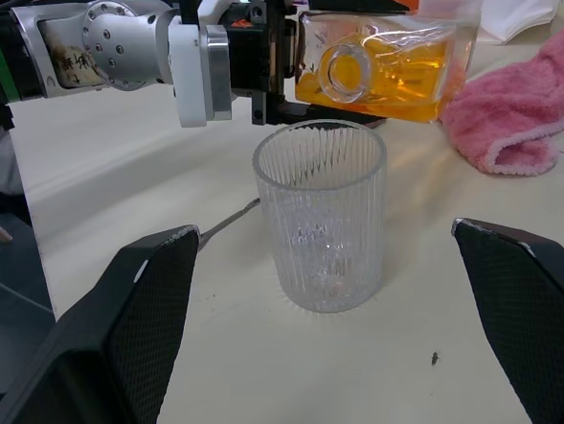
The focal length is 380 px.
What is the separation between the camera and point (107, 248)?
29.6 cm

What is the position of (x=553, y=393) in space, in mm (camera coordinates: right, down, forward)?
(49, 32, 66)

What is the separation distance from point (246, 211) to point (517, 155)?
0.23 metres

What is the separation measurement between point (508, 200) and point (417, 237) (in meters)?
0.08

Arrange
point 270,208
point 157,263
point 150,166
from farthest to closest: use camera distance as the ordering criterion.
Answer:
point 150,166, point 270,208, point 157,263

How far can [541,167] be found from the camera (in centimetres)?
29.0

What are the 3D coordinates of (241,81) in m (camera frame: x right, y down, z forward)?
(-0.023, -0.077, 0.223)

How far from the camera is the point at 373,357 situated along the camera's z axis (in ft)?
0.67

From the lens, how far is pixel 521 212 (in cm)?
26.4

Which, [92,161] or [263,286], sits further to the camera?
[92,161]

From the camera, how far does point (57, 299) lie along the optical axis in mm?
261

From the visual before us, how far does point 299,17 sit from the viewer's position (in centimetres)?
21.0

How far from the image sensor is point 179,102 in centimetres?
21.8

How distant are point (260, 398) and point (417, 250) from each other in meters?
0.14

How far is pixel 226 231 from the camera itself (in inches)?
11.50

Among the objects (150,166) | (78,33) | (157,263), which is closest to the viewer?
(157,263)

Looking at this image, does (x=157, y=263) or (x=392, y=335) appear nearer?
(x=157, y=263)

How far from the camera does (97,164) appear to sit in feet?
1.30

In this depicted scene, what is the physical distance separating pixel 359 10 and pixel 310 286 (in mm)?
155

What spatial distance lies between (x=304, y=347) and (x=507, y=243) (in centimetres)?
15.7

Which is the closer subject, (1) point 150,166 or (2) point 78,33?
(2) point 78,33

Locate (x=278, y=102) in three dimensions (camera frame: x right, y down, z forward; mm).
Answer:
(-2, -69, 237)

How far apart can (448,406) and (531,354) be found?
0.13 metres
